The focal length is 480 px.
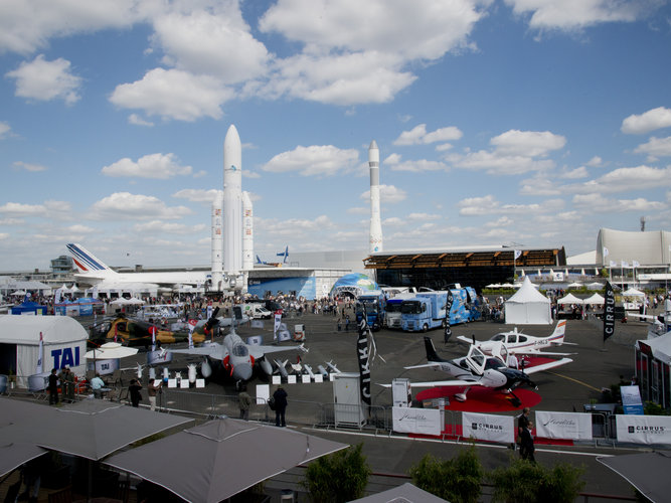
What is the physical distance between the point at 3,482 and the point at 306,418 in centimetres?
762

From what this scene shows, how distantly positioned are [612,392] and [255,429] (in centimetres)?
1227

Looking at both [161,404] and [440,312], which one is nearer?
[161,404]

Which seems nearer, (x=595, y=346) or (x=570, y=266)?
(x=595, y=346)

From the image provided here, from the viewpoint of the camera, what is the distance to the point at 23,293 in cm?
6939

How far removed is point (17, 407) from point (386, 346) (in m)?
20.8

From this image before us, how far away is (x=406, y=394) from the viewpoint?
44.3 feet

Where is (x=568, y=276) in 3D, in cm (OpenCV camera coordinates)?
(3184, 339, 6611)

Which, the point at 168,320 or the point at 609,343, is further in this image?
the point at 168,320

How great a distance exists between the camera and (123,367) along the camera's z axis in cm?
2257

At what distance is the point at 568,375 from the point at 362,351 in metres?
10.3

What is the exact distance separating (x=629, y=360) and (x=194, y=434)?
21312mm

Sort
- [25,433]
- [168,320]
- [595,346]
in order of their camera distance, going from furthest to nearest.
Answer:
[168,320]
[595,346]
[25,433]

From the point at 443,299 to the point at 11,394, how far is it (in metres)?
25.9

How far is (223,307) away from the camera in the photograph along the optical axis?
54.7 meters

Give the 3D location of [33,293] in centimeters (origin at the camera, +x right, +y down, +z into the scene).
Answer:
(-4464, 620, 7040)

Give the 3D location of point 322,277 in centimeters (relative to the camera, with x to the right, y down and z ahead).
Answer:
(-203, 397, 7391)

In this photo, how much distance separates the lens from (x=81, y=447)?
6879 mm

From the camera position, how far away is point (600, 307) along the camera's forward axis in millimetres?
46413

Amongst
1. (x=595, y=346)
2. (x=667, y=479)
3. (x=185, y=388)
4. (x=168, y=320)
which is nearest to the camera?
(x=667, y=479)

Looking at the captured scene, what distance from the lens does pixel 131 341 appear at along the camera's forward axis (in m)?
27.0

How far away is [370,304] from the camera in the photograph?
37.0 m

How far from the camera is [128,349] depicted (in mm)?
20369
